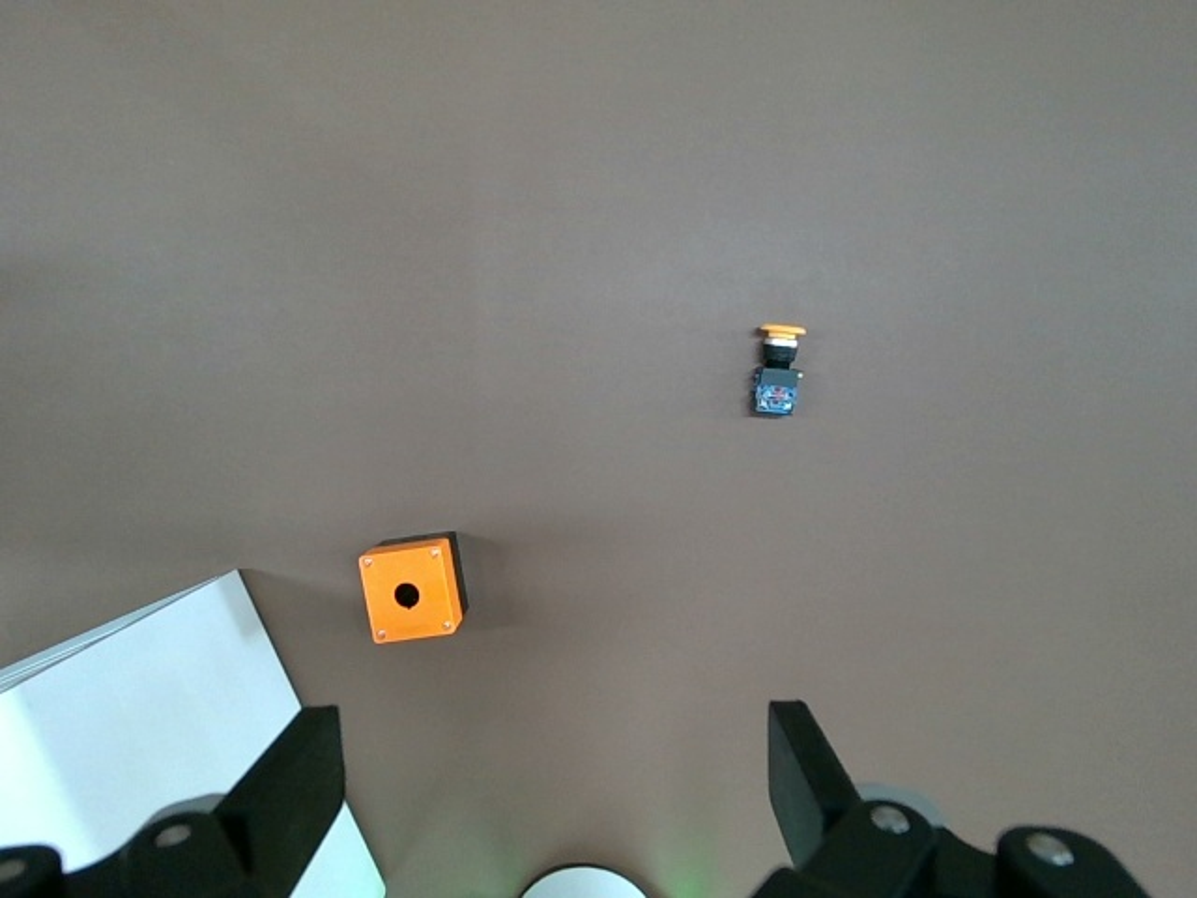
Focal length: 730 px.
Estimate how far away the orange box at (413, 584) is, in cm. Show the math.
Physical size ≈ 8.4 cm
Edge pixels: (406, 539), (422, 637)
Size in the image = √((422 − 406)² + (637 − 539)²) = 99 px
Distance = focal length × physical size / size in the image = 730 × 8.4 / 99 = 61.9 cm
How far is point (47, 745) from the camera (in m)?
0.41
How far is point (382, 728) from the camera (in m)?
0.69
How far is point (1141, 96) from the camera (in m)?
0.62
